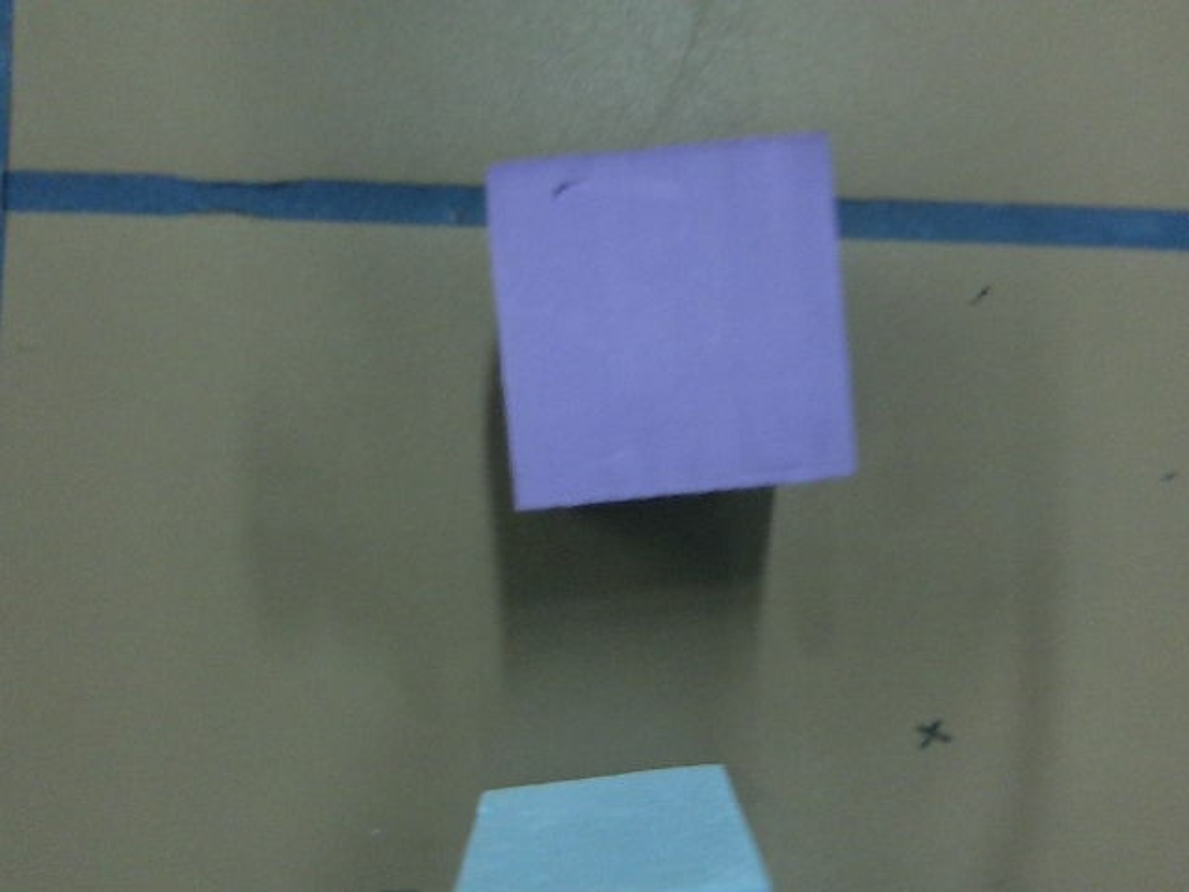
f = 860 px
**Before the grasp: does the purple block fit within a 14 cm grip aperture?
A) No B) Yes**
B) Yes

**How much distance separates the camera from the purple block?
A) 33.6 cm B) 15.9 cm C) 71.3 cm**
B) 15.9 cm

